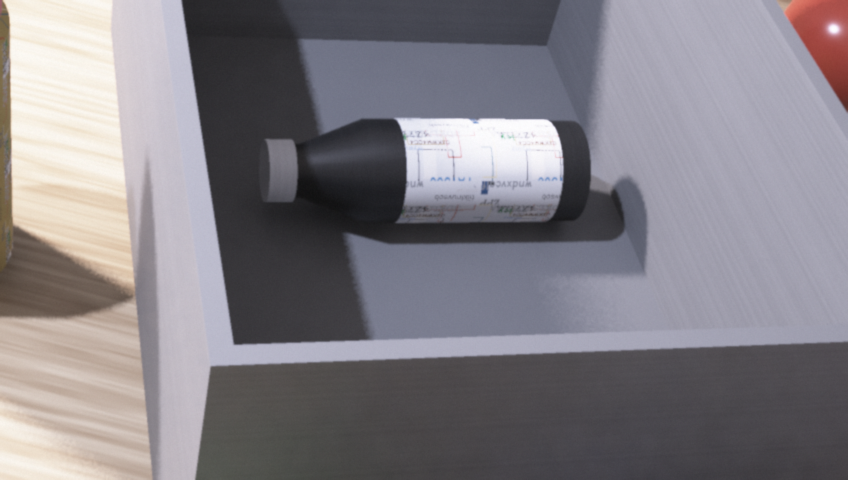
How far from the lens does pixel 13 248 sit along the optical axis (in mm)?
642

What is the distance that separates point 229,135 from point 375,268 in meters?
0.113

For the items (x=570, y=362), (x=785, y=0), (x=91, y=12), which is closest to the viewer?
(x=570, y=362)

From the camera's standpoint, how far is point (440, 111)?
30.29 inches

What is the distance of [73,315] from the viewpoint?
2.038 feet

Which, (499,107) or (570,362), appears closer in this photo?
(570,362)

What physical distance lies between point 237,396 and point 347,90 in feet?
1.244

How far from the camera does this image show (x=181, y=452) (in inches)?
18.46

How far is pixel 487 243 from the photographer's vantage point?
702mm

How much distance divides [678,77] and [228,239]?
22.8cm

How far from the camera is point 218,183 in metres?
0.695

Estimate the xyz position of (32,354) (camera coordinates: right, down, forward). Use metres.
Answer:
(-0.168, 0.049, 0.602)

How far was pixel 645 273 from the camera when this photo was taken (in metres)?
0.707

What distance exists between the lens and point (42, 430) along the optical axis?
1.886 feet

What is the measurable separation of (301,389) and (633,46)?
365mm

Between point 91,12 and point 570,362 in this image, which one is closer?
point 570,362

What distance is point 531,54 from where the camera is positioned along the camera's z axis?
82.4 cm

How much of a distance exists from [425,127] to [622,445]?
248 mm

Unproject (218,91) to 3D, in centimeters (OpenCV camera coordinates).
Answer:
(-10.9, -7.9, 74.5)

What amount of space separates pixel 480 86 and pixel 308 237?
0.166 m

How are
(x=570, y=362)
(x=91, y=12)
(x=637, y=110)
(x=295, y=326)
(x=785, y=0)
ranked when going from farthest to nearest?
(x=785, y=0), (x=91, y=12), (x=637, y=110), (x=295, y=326), (x=570, y=362)

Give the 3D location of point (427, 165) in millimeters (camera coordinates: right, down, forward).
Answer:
(2, -35, 666)

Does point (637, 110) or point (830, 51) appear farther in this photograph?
point (830, 51)
